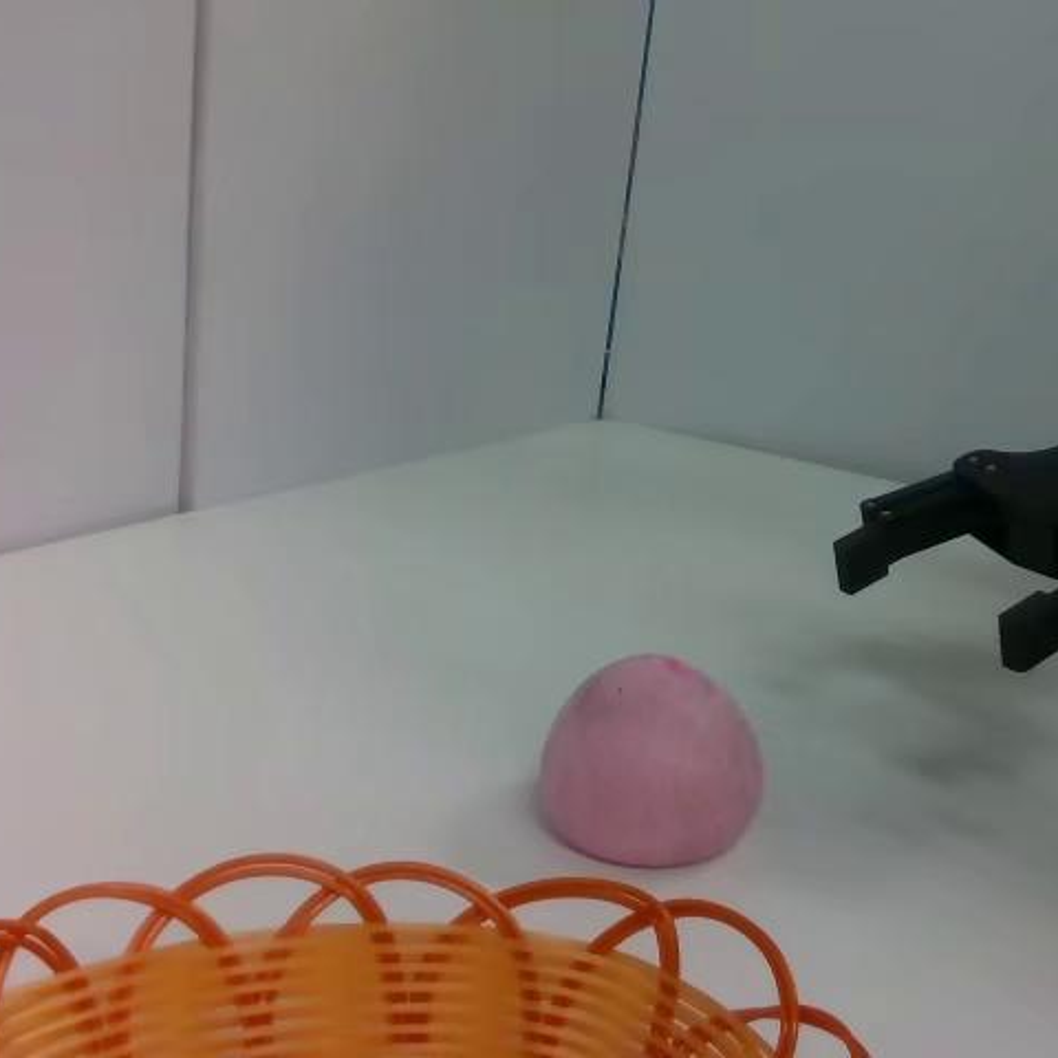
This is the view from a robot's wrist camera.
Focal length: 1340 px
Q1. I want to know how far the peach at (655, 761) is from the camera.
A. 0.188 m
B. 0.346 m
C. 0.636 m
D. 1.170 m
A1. B. 0.346 m

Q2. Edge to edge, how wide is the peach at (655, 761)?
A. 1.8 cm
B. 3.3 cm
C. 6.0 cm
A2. C. 6.0 cm

